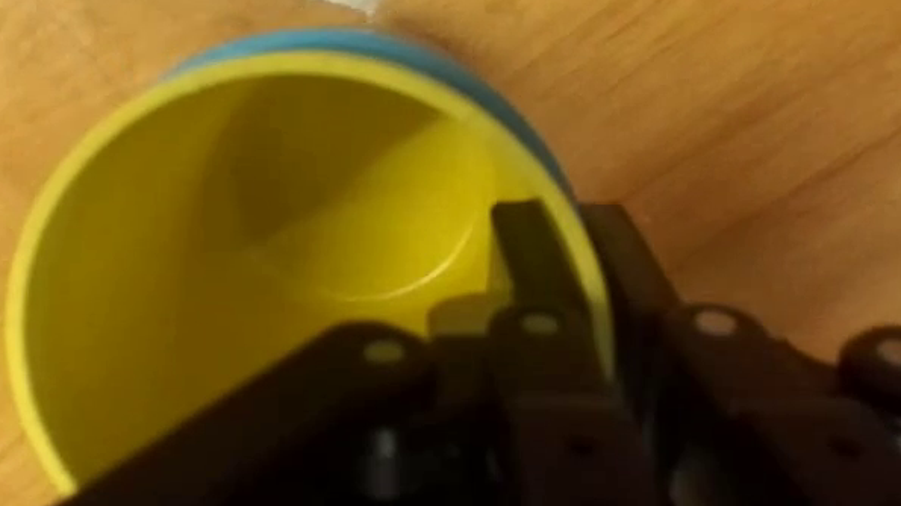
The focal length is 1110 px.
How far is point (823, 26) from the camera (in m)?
0.233
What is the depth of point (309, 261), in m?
0.234
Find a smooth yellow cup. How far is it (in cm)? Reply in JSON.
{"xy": [267, 209], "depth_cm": 23.0}
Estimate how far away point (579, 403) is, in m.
0.105
